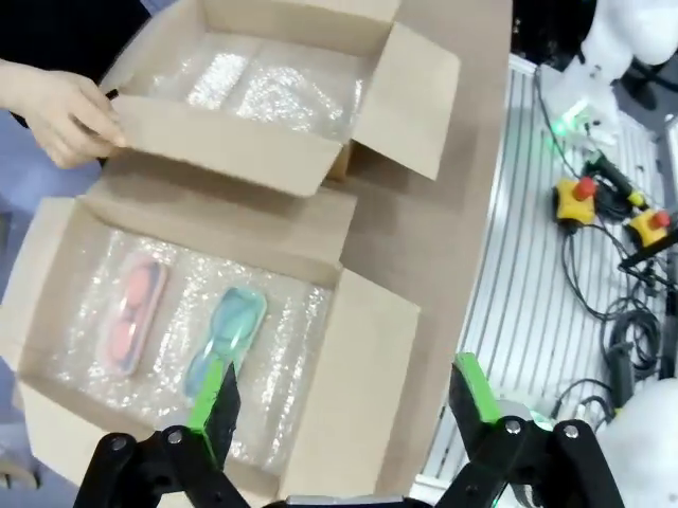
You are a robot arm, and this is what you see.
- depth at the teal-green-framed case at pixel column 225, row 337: 43.4cm.
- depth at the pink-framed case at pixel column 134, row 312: 46.6cm.
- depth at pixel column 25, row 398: 33.6cm.
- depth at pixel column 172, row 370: 44.7cm.
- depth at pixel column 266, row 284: 48.7cm.
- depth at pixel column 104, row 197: 44.0cm.
